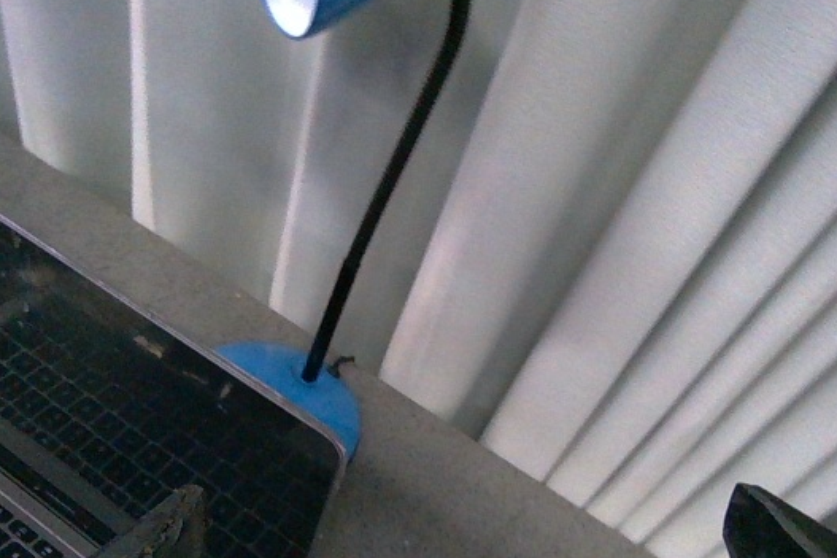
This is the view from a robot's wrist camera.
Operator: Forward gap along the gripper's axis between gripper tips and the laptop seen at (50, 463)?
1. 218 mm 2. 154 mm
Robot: 1
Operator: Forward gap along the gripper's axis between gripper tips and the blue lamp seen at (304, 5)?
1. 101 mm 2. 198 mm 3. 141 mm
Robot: 2
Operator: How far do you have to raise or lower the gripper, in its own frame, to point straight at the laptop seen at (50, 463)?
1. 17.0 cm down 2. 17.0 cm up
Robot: 1
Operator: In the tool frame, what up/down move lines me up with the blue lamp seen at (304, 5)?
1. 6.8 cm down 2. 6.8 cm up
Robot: 2
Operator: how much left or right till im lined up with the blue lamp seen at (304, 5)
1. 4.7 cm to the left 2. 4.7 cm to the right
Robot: 1
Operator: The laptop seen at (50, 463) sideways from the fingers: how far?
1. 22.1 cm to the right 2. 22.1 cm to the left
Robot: 2
